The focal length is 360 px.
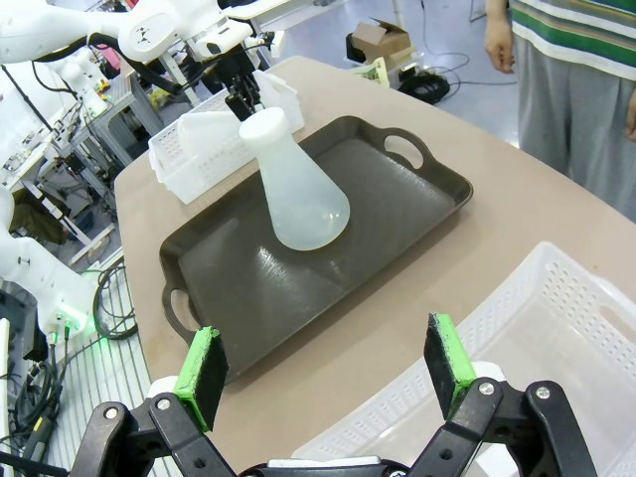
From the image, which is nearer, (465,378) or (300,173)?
(465,378)

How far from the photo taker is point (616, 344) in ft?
0.770

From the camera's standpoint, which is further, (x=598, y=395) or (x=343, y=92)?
(x=343, y=92)

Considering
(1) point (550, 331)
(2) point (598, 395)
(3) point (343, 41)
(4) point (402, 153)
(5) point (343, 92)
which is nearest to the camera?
(2) point (598, 395)

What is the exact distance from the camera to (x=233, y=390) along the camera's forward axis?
381 millimetres

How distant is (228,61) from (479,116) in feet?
5.603

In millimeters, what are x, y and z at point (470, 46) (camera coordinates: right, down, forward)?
(1176, -1561, 2305)

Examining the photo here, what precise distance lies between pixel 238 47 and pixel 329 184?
1.047ft

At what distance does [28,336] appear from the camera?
721 millimetres

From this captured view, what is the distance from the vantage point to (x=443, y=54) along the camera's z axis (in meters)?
2.323

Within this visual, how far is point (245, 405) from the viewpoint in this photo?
0.364 meters

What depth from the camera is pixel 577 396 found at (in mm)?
251

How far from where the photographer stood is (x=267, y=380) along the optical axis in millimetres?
375

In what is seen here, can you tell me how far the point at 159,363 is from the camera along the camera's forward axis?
0.437m

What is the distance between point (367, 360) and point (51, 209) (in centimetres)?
258.8

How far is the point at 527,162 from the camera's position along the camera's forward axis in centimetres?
42.7

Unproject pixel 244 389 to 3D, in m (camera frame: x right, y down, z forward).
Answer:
(-0.082, 0.158, 0.377)

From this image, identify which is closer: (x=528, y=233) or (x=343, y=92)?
(x=528, y=233)

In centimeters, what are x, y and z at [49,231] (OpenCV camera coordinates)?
(-215.3, -13.6, 230.6)

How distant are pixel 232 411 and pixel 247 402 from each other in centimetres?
2.2

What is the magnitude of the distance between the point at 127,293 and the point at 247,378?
524 millimetres

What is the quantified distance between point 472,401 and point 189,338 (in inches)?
15.32

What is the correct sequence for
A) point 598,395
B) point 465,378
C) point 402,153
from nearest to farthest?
point 465,378 < point 598,395 < point 402,153
